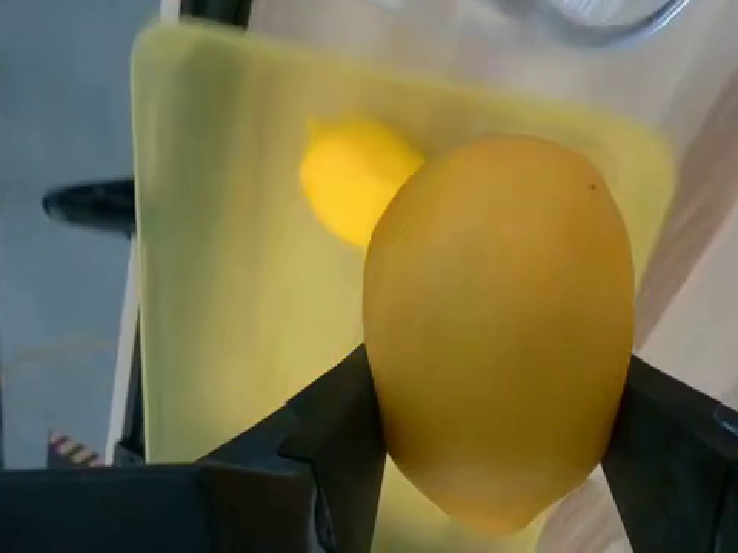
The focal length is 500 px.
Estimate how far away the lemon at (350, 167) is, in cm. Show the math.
Physical span ≈ 4.6 cm
Edge pixels: (317, 217), (380, 123)
Span in pixels = sqrt((380 - 317)^2 + (217 - 123)^2) = 113 px
Depth = focal length * physical span / span in pixels = 500 * 4.6 / 113 = 20.4 cm
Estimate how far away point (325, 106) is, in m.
0.228
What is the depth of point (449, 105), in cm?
21.5
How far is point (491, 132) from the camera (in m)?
0.214
